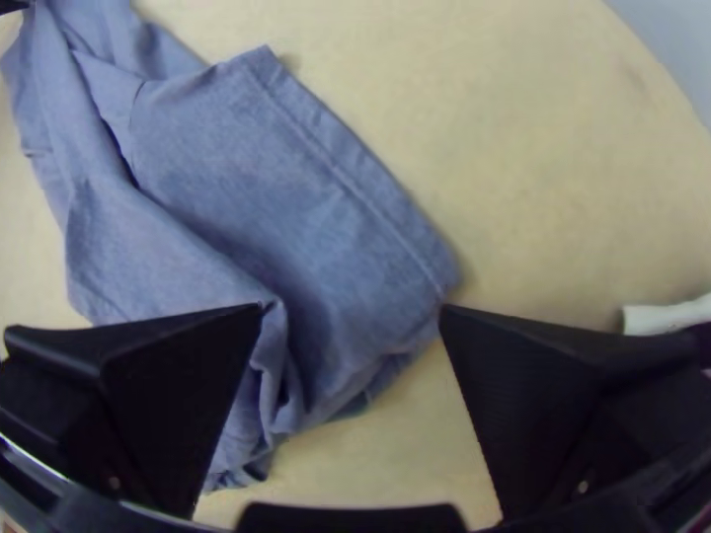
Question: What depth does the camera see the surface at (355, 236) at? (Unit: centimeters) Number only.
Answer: 16.0

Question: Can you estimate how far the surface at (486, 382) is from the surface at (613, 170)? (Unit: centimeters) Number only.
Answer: 15.7

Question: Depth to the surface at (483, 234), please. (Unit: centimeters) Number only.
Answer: 16.4

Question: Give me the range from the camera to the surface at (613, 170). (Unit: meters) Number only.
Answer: 0.150

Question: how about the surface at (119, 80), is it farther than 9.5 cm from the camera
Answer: yes

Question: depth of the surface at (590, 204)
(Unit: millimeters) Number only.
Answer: 154

